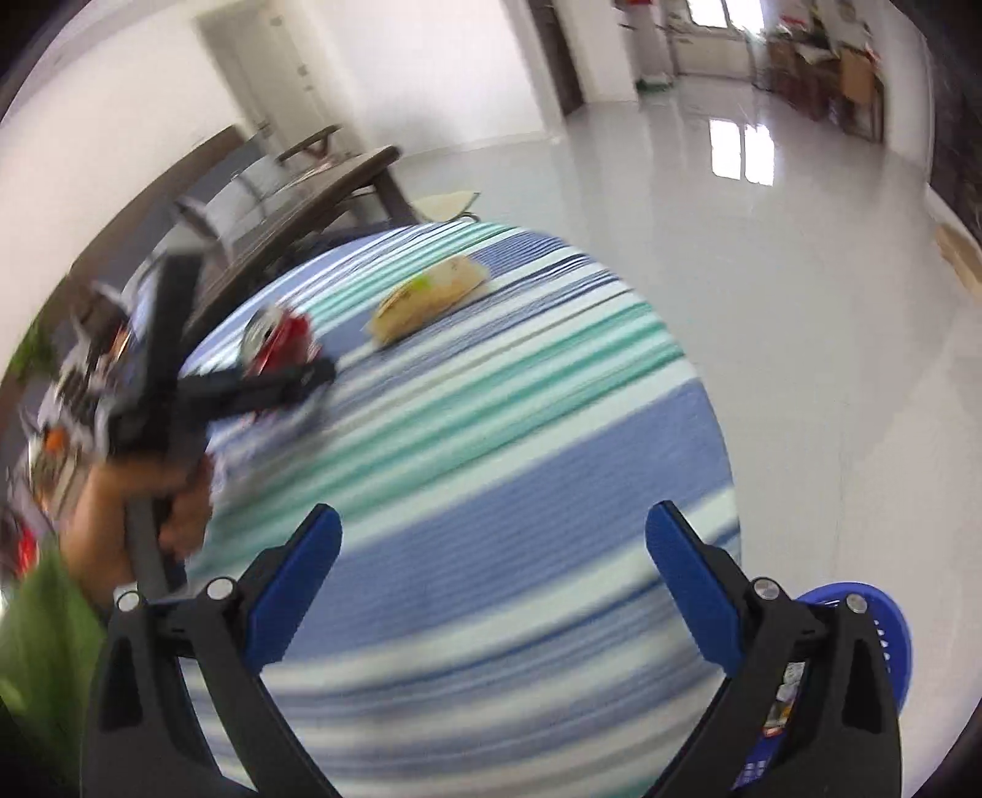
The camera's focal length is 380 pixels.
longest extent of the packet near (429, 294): 9cm.
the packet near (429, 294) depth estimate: 25cm.
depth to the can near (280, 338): 22cm.
